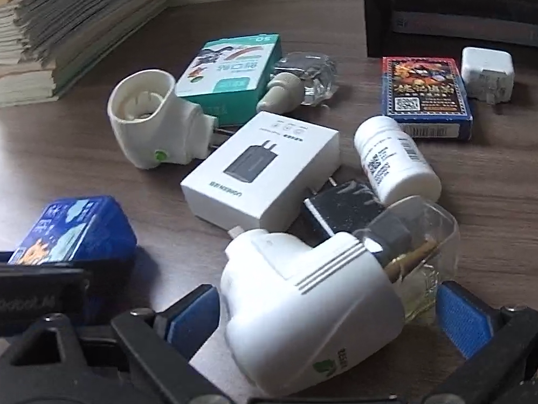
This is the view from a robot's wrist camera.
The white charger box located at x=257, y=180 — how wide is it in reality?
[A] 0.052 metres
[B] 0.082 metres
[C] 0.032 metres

B

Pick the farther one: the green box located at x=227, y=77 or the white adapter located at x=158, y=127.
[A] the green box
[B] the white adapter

A

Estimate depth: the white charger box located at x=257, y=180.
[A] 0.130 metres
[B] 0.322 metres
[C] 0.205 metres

C

